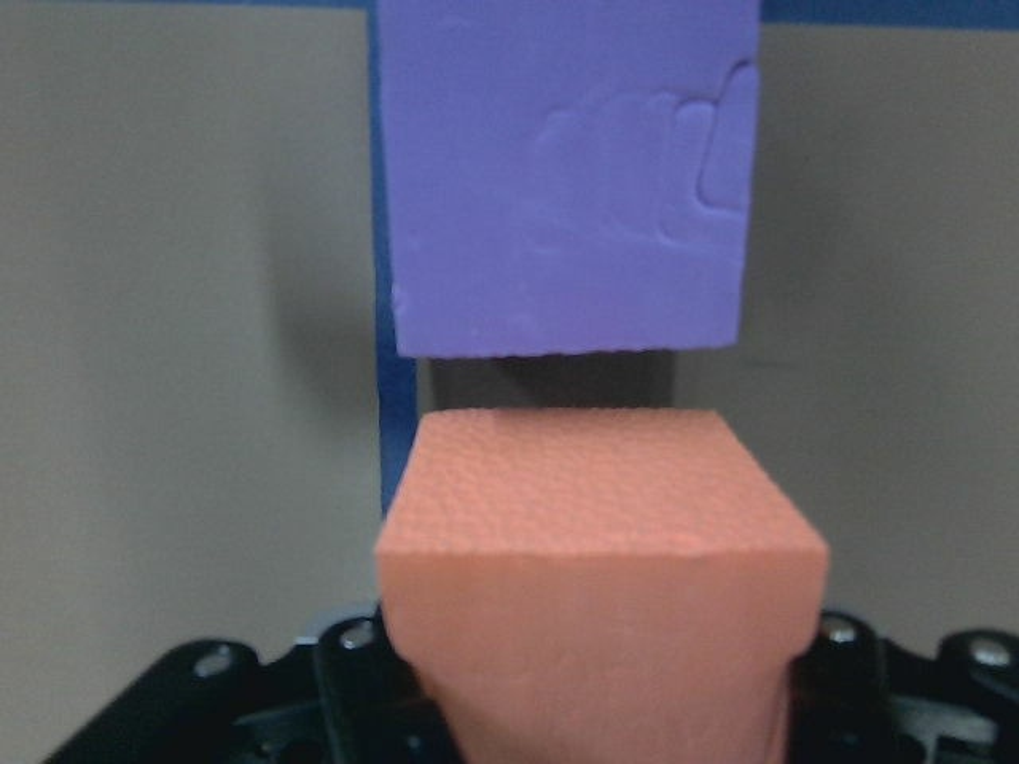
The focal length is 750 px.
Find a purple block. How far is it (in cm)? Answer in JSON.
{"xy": [567, 139], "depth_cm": 10.5}
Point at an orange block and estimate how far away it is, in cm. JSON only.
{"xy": [602, 581], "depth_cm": 9.8}
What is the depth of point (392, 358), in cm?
18.6
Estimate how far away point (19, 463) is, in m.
0.189
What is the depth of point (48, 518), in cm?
19.3
